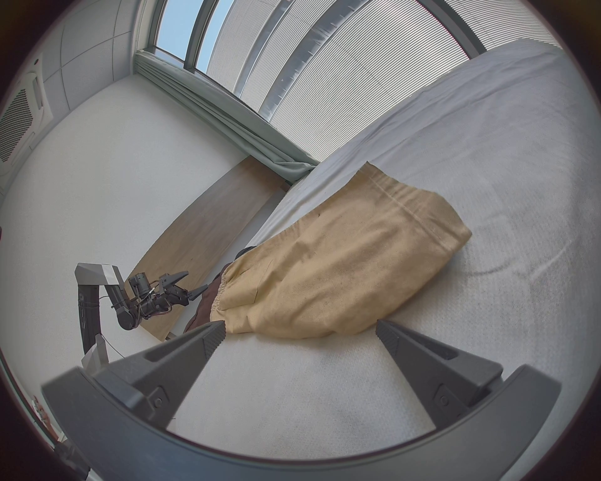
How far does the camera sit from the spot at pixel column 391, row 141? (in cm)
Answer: Looks like 31.1 centimeters.
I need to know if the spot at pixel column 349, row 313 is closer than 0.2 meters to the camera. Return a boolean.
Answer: true
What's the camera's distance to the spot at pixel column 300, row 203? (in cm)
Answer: Looks like 55.2 centimeters.
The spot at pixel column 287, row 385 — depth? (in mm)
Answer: Its depth is about 115 millimeters.
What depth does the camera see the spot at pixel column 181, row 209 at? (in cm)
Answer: Roughly 93.3 centimeters from the viewpoint.
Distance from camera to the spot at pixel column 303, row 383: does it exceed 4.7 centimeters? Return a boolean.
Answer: true
